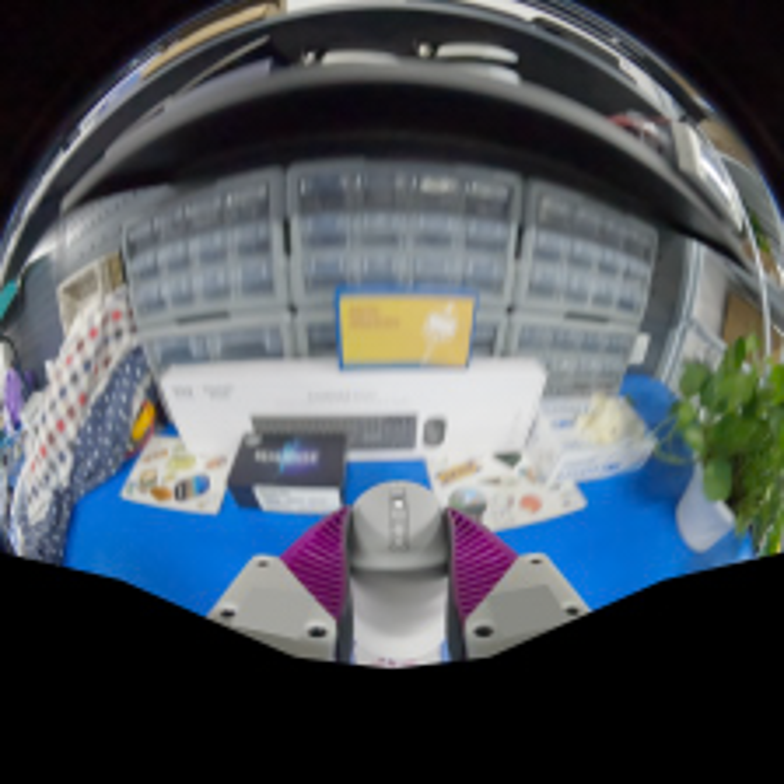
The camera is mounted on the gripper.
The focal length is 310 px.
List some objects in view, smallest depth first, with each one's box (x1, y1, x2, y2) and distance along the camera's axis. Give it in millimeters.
1. clear plastic drawer cabinet: [287, 161, 522, 308], 312 mm
2. clear plastic drawer cabinet: [122, 172, 287, 329], 313 mm
3. yellow box: [336, 290, 476, 368], 320 mm
4. black box: [228, 434, 346, 514], 332 mm
5. clear plastic drawer cabinet: [514, 182, 658, 322], 337 mm
6. white tissue box: [525, 402, 658, 483], 348 mm
7. sticker sheet: [122, 434, 231, 514], 360 mm
8. sticker sheet: [427, 455, 588, 532], 371 mm
9. clear plastic drawer cabinet: [140, 312, 294, 374], 380 mm
10. white keyboard box: [161, 357, 546, 462], 381 mm
11. clear plastic drawer cabinet: [508, 315, 637, 396], 428 mm

